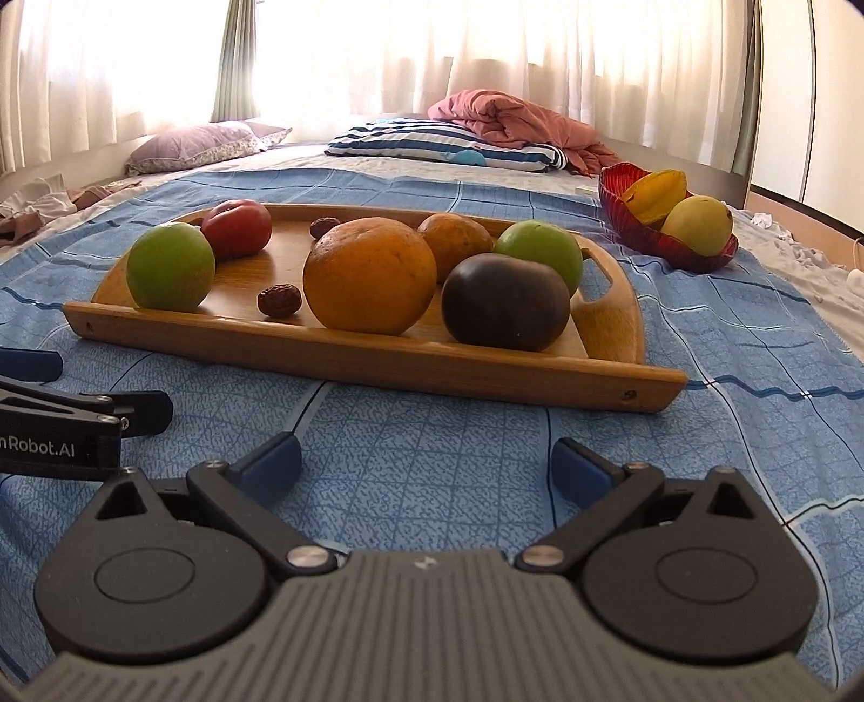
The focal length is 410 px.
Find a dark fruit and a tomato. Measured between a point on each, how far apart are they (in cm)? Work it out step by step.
Dark fruit: pixel (499, 301), depth ~ 18.3 cm
Tomato: pixel (238, 228), depth ~ 29.0 cm
Offset across the image ~ 19.9 cm
Depth offset = 29.0 - 18.3 = 10.7 cm
Distance = sqrt(offset across the image**2 + depth offset**2) = sqrt(19.9**2 + 10.7**2) = 22.6 cm
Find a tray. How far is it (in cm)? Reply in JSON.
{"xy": [592, 369], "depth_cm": 17.2}
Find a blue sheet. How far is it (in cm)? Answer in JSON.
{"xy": [400, 468], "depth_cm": 14.6}
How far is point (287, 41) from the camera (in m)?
1.34
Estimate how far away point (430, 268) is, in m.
0.19
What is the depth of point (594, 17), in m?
1.13
